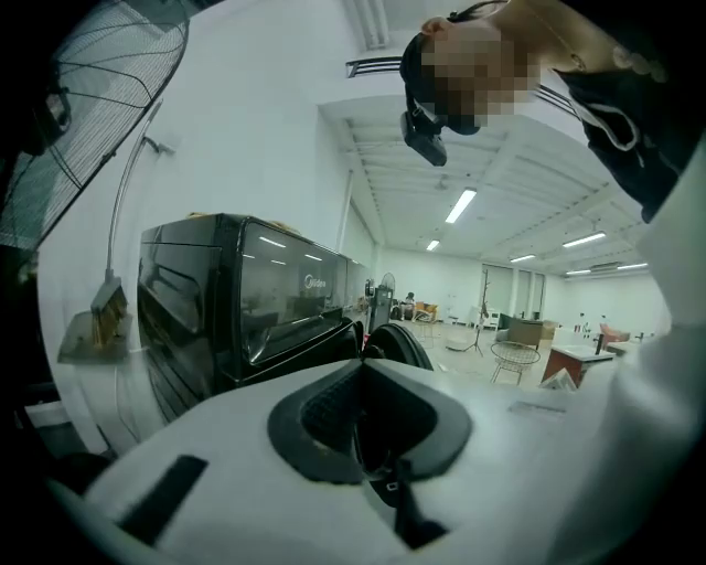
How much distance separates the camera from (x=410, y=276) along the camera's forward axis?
5.110 m

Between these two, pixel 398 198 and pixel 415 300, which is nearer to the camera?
pixel 398 198

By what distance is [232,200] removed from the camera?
68.7 cm

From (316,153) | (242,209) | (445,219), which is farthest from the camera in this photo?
(445,219)

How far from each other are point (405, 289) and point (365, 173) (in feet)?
11.838

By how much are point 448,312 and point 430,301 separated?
26.98 inches

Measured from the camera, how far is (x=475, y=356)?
261.4cm

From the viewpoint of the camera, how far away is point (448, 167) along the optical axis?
188.4cm

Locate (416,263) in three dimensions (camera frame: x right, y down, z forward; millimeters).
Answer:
(1872, -559, 5100)

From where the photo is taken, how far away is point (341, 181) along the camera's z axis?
194.1cm

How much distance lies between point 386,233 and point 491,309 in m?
4.242

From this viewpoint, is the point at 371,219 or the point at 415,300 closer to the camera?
the point at 371,219

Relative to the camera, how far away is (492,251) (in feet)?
14.752

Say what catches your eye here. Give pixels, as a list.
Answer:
- machine [243, 309]

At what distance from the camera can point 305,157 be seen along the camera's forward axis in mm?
1154

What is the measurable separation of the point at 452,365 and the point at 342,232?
267.6 cm

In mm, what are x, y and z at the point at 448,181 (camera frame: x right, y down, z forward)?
(1417, -1549, 2185)

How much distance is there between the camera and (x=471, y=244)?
14.842 ft
